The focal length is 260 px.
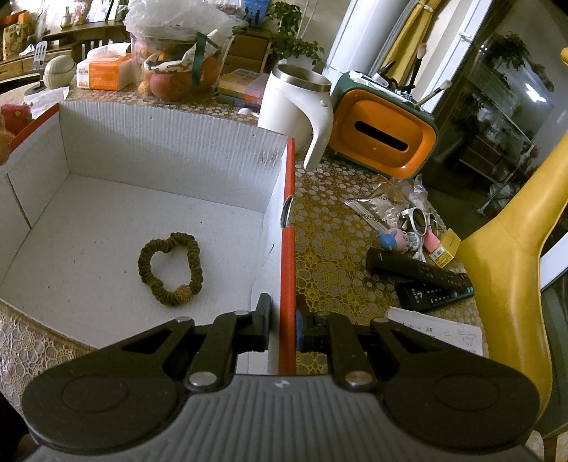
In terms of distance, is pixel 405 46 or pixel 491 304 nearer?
pixel 491 304

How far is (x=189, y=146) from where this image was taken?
0.801ft

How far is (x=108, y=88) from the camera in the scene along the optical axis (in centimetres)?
41.0

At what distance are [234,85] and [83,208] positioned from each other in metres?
0.370

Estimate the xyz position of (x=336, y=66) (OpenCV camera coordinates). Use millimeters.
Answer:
(334, -1050, 1365)

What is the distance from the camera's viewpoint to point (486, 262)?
58.8 centimetres

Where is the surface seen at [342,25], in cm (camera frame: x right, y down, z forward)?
(37.2, -129.2, 120.5)

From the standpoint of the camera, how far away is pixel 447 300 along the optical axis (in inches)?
11.63

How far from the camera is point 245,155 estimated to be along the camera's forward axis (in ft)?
0.824

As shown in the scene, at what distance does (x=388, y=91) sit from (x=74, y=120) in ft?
1.442

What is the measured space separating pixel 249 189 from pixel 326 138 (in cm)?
13.8

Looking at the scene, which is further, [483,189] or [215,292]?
[483,189]

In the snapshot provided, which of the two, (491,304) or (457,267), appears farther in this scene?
(491,304)

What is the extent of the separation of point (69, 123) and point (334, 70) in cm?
159.0

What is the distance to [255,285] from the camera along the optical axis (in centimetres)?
22.9

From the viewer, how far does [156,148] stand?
0.800 feet

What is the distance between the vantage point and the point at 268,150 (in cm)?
24.5

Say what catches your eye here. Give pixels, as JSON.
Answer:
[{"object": "red cardboard box", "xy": [288, 249]}, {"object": "brown hair tie", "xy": [170, 270]}]
